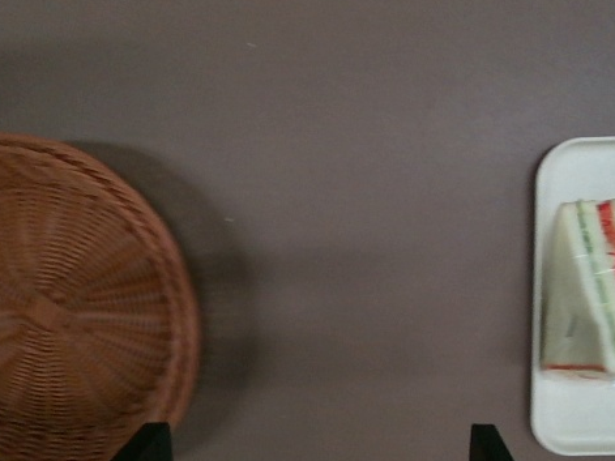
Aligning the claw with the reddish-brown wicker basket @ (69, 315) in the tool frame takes 238 mm left and 32 mm down.
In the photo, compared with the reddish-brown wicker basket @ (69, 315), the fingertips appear lower.
